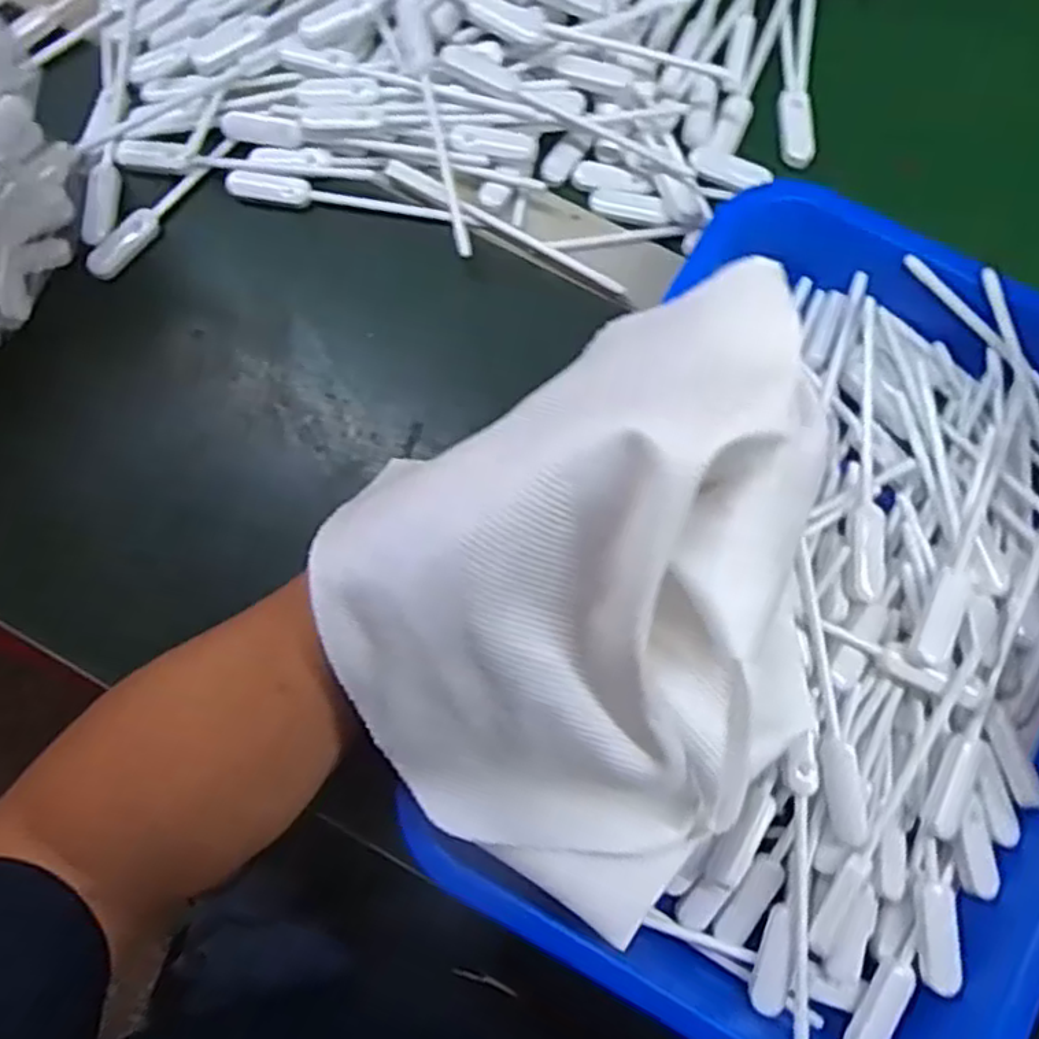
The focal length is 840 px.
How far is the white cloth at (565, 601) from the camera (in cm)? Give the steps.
Endpoints: (352, 708), (823, 410)
True size ≈ 20.3 cm
Apparent size = √((823 − 352)² + (708 − 410)²) = 557 px
Depth = focal length × true size ÷ apparent size = 840 × 20.3 ÷ 557 = 30.6 cm
